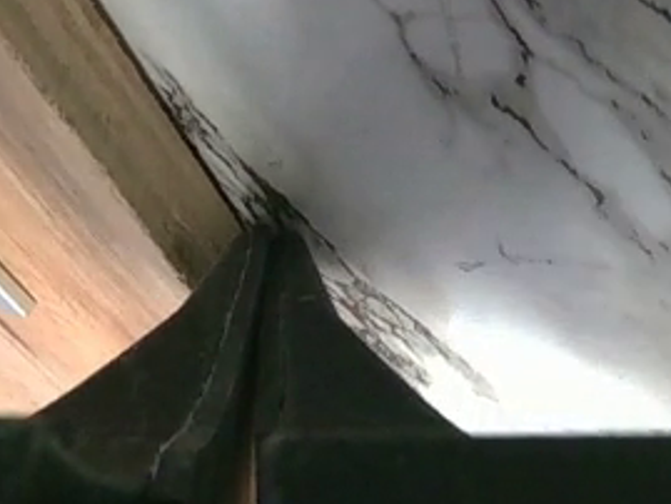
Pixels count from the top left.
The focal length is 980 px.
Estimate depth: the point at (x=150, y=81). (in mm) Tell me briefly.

132 millimetres or so.

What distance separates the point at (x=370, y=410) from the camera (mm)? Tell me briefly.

83 millimetres or so.

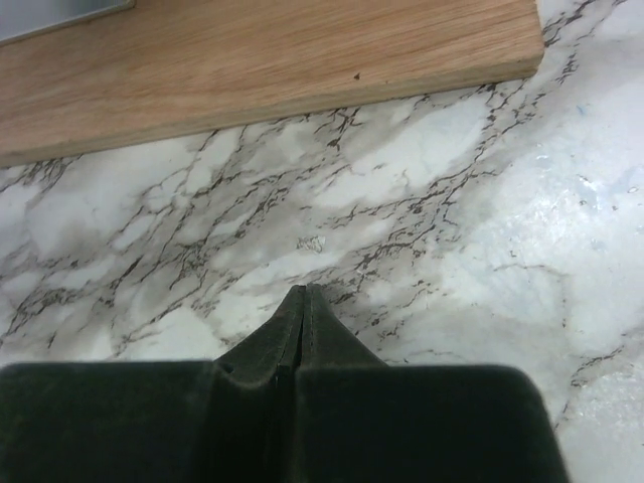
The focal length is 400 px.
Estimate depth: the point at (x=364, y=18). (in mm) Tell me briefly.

155 millimetres or so.

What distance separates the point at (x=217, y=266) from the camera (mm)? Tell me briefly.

162 millimetres or so.

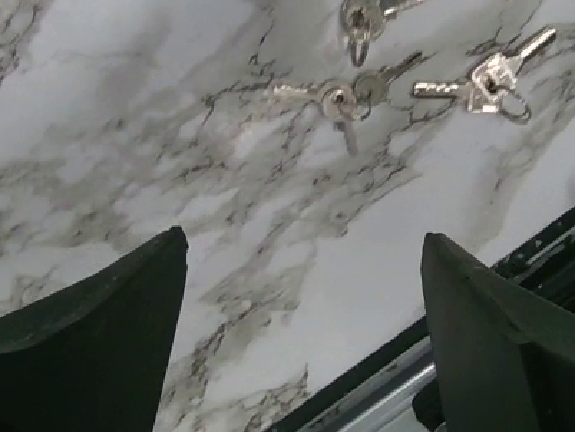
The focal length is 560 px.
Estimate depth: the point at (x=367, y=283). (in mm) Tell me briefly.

280 millimetres or so.

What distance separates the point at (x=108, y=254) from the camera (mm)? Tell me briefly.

255 millimetres or so.

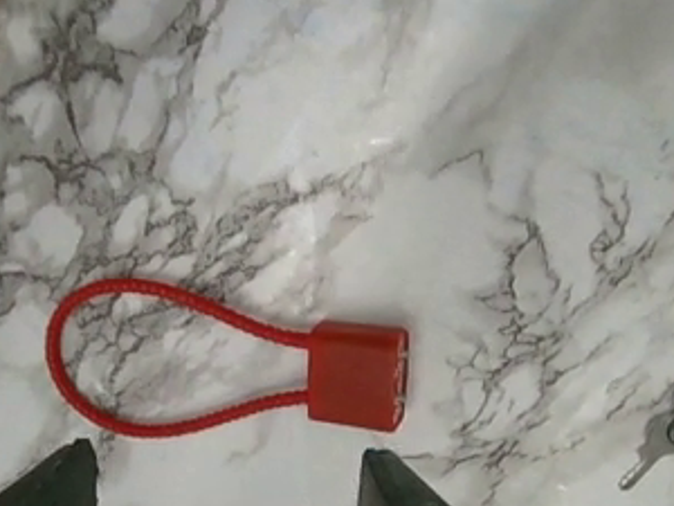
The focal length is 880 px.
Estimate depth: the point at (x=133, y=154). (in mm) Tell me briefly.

306 millimetres or so.

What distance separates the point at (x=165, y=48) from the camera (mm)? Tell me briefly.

295 millimetres or so.

